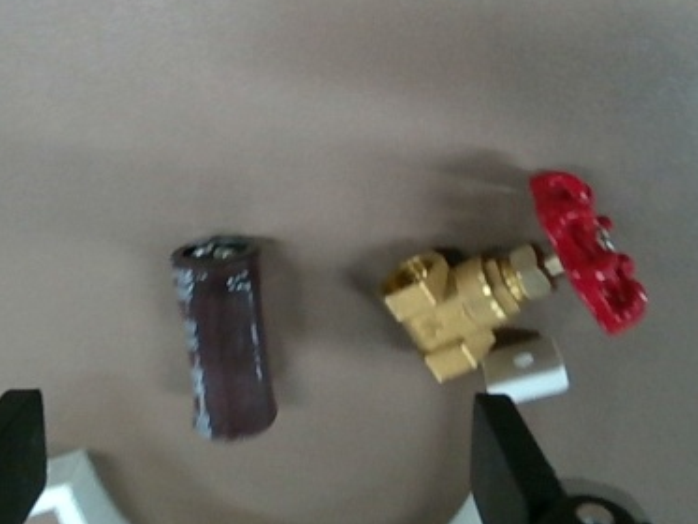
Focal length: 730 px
the dark cylindrical electrolytic capacitor at x=227, y=337 actual length = 6.7 cm
grip width for the dark cylindrical electrolytic capacitor at x=227, y=337 = 2.6 cm
the dark cylindrical electrolytic capacitor at x=227, y=337 depth value = 22.9 cm
